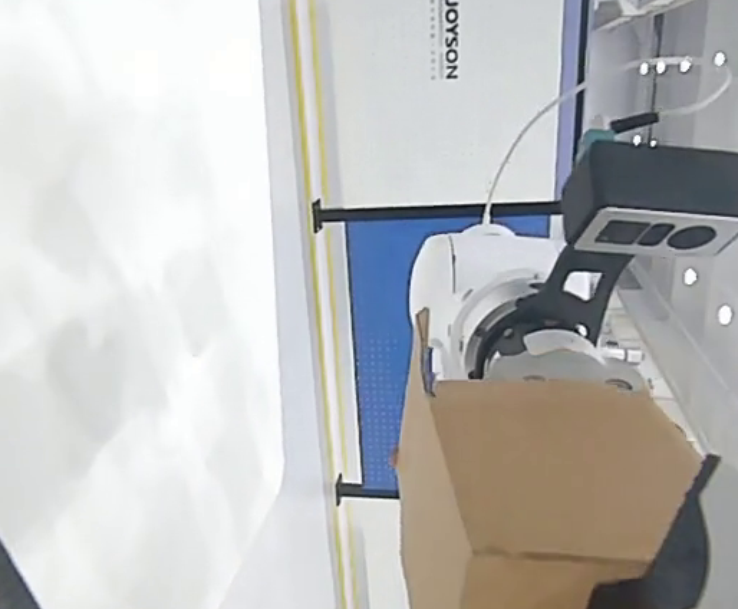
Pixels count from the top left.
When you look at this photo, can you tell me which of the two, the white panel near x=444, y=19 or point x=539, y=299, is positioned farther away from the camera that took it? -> The white panel near x=444, y=19
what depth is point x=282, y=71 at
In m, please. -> 2.85 metres
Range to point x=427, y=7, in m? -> 2.87 metres
